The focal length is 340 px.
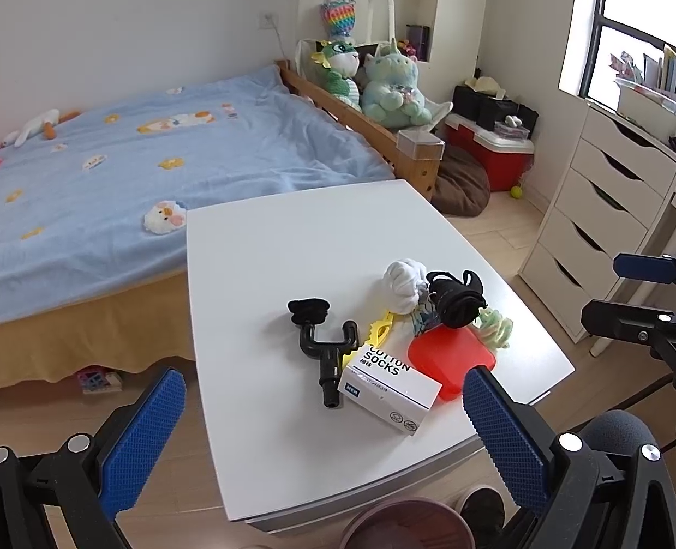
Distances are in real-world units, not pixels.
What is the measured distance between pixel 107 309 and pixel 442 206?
4.129ft

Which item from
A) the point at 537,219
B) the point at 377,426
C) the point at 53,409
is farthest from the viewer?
the point at 537,219

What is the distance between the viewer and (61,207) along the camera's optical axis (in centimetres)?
54.9

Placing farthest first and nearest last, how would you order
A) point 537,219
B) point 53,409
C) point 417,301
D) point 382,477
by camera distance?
point 537,219
point 53,409
point 417,301
point 382,477

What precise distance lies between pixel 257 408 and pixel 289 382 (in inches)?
1.36

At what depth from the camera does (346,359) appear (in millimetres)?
267

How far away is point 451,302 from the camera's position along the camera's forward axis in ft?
0.885

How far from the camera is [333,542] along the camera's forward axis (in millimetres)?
500

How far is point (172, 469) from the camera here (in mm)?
574

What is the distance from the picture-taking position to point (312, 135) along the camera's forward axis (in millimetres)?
770

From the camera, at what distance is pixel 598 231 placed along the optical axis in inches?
30.04

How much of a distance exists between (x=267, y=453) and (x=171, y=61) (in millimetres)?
1519

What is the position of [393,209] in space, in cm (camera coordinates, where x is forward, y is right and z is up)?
(46.2, 7.8, 9.2)

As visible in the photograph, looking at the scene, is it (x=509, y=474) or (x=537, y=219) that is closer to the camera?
(x=509, y=474)

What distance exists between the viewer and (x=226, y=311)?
308mm

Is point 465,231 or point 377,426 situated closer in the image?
point 377,426

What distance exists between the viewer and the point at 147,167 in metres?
0.700

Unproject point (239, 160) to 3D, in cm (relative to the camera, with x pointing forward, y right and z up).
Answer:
(71.2, -22.2, 26.1)

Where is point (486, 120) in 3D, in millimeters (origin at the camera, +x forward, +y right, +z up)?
(1407, 732, 752)

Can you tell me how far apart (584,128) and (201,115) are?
122.8cm

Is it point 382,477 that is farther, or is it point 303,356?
point 303,356

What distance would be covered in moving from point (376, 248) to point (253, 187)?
0.274m

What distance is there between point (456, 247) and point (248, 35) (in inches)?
53.38
